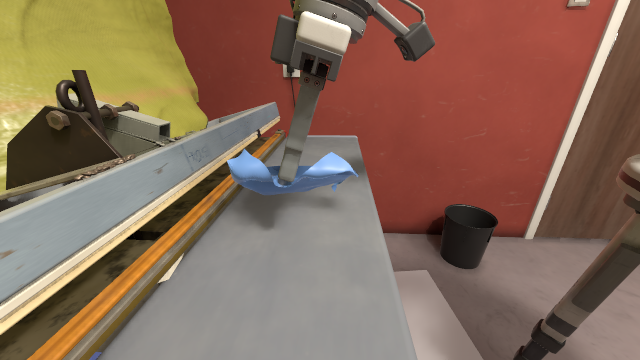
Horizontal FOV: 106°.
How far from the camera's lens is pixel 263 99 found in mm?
1294

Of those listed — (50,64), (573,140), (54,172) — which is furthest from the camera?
(573,140)

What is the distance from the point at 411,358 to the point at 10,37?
65.8 centimetres

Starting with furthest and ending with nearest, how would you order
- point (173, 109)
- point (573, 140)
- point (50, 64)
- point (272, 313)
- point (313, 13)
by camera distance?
point (573, 140) → point (173, 109) → point (50, 64) → point (272, 313) → point (313, 13)

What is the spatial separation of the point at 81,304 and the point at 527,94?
165.8 centimetres

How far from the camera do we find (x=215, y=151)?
14.57 inches

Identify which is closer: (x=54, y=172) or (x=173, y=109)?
(x=54, y=172)

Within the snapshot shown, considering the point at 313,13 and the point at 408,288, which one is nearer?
the point at 313,13

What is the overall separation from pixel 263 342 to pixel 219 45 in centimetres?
137.1

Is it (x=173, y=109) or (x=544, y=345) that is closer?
(x=173, y=109)

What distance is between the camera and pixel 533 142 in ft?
4.19

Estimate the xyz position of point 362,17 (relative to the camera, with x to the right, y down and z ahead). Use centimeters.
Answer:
(3.4, -13.1, 19.5)

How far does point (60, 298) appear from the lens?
225 mm

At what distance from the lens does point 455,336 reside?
0.95 metres

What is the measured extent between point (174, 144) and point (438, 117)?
128.7cm

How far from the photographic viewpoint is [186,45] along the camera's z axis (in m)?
1.22

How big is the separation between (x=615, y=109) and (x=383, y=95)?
1.13m

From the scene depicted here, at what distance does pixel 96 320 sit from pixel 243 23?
131.2cm

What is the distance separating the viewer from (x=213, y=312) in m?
0.21

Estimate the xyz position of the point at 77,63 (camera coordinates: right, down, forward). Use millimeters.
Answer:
(-433, -208, 432)

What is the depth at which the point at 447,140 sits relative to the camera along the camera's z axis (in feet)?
4.29

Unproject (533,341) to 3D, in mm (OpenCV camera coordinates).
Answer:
(566, 428, 643)

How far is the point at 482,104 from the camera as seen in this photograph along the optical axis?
4.011ft
